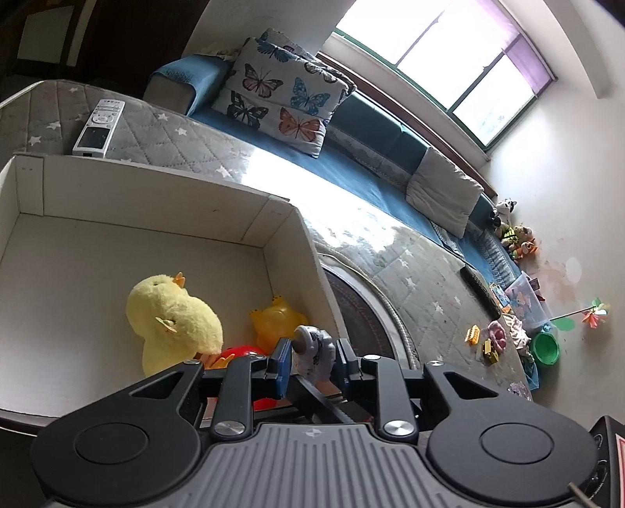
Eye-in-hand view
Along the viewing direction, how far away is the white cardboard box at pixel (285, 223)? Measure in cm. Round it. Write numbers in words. twenty-nine centimetres
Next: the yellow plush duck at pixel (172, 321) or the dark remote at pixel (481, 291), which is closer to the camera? the yellow plush duck
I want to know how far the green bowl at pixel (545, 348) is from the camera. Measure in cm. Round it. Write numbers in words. one hundred forty-nine centimetres
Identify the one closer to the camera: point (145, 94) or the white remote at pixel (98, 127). the white remote at pixel (98, 127)
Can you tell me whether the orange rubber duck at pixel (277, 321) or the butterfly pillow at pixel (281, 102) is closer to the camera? the orange rubber duck
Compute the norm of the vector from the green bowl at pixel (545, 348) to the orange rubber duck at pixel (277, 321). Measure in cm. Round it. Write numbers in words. two hundred eleven centimetres
